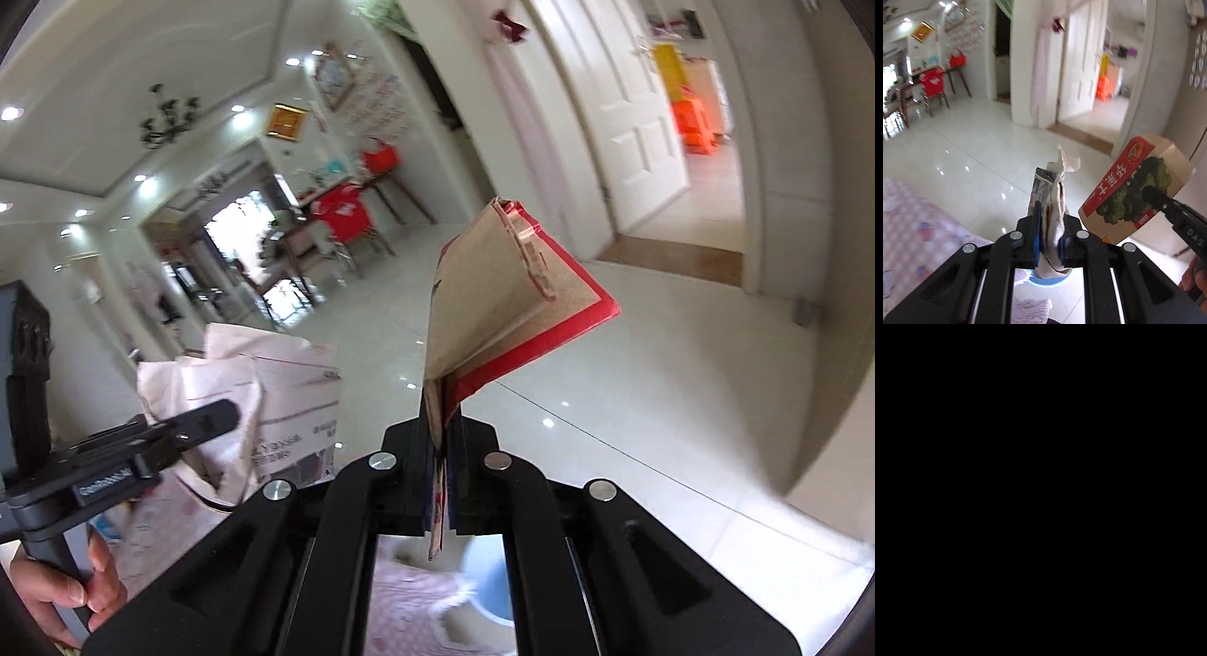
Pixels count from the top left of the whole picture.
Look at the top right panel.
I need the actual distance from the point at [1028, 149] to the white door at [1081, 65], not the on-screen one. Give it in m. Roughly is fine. about 1.2 m
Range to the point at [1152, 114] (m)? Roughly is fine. about 0.9 m
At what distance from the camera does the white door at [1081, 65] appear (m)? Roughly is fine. about 1.5 m
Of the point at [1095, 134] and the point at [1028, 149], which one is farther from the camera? the point at [1095, 134]
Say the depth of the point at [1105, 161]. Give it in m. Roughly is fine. about 1.3 m
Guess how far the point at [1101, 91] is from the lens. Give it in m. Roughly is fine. about 2.6 m
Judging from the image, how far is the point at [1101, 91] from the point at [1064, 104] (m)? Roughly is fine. about 1.4 m
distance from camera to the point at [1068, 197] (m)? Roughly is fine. about 1.0 m
